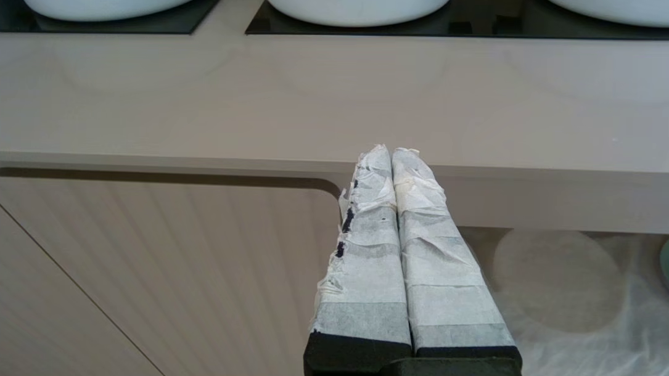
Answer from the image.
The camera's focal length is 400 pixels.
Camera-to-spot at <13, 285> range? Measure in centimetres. 62.8 cm
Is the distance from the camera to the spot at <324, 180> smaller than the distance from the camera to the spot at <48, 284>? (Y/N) Y
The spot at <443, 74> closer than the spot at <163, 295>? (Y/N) Y
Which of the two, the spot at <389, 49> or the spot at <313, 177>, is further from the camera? The spot at <389, 49>
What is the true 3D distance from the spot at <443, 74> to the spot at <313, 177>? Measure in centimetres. 21.9 cm
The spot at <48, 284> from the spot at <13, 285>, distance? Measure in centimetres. 5.9 cm
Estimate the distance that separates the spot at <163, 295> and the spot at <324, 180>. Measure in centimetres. 34.4 cm
